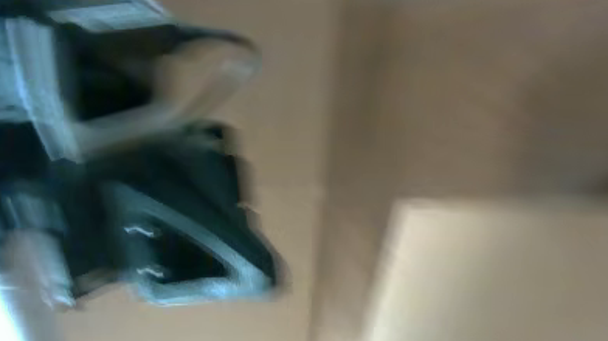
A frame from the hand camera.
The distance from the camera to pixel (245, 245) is 19 centimeters.
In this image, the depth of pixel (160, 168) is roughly 21 centimeters.
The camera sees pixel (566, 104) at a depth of 27 centimeters.
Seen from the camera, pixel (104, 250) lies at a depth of 23 centimeters.
